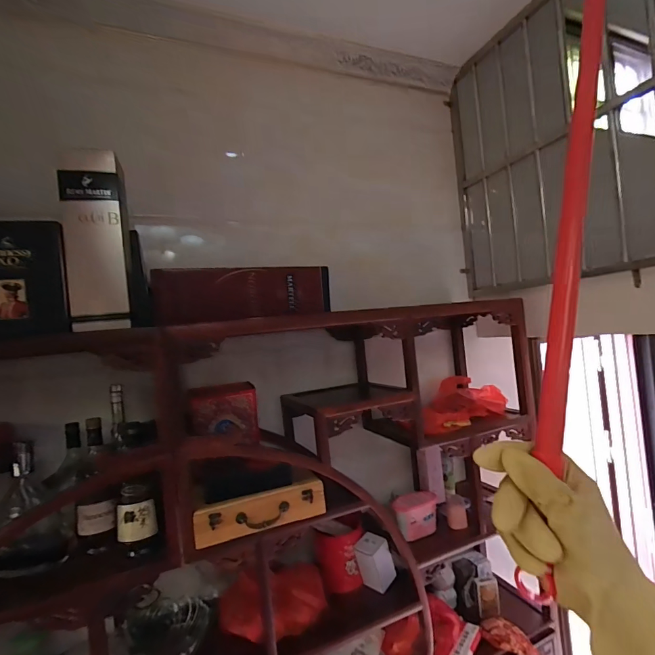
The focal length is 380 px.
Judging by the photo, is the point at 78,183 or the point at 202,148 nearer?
the point at 78,183

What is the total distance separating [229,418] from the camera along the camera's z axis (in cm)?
101.4

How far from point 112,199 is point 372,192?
1.255 m

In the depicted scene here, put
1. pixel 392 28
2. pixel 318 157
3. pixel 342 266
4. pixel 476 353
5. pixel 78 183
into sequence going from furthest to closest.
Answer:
pixel 392 28 → pixel 342 266 → pixel 318 157 → pixel 476 353 → pixel 78 183

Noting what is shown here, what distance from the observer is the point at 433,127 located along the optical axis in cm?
166.5

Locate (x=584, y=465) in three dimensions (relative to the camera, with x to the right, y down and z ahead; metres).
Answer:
(1.585, 0.850, 2.355)

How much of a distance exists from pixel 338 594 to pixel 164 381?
0.785 m

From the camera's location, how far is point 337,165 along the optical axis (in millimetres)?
1753

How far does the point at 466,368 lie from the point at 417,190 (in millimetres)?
865

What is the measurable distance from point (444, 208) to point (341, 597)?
1.571 metres

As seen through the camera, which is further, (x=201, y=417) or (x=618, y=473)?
(x=618, y=473)

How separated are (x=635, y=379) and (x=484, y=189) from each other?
139.6 cm

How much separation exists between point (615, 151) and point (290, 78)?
117.6cm

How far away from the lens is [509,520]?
1.003 feet

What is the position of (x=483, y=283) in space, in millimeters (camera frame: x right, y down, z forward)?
(618, -173, 1511)

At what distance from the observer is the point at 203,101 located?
4.665 feet

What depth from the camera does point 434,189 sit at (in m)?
1.768

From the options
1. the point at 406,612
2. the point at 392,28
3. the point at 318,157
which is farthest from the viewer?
the point at 392,28

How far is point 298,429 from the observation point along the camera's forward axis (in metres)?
1.198

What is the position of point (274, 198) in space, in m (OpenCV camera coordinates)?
(-0.237, -0.576, 1.705)

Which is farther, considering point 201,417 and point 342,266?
point 342,266

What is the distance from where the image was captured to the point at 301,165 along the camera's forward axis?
1.697m

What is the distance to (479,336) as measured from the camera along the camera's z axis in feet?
5.003
